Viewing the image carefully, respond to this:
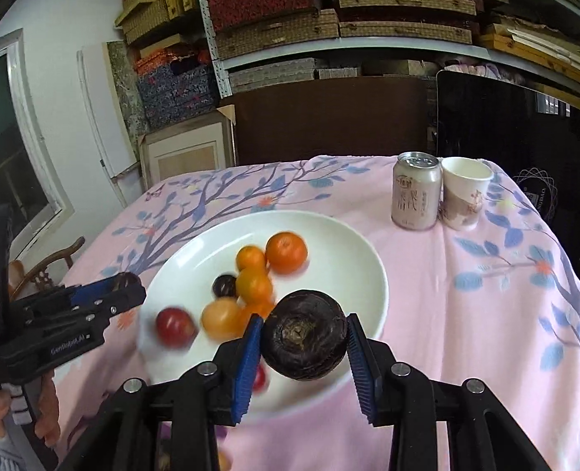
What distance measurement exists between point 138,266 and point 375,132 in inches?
37.11

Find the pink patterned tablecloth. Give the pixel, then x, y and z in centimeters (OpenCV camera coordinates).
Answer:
(491, 305), at (19.7, 6.4, 18.8)

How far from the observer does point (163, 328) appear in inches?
8.19

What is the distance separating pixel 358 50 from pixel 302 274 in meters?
1.088

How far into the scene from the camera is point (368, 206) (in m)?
0.367

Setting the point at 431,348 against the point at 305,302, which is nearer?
the point at 305,302

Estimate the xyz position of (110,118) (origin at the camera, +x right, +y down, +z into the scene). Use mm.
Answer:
(-1007, -675, 1070)

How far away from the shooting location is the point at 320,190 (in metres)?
0.420

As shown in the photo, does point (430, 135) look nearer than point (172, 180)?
No

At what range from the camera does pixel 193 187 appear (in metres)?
0.546

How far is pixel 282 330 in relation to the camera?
0.107 meters

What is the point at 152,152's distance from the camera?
124.2 centimetres

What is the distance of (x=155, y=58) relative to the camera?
1055 mm

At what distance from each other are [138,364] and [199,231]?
0.747 ft

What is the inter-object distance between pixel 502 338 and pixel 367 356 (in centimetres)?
18.5

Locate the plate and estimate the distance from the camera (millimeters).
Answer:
[345, 242], 276 millimeters

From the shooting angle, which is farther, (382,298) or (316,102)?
(316,102)

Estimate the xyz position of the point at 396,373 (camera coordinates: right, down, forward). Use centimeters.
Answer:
(3.3, 4.2, 6.7)

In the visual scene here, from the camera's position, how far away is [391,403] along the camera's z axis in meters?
0.058

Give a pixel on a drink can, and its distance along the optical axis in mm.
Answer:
(416, 196), 279 mm

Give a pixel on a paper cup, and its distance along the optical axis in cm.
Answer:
(464,198), 26.0 cm
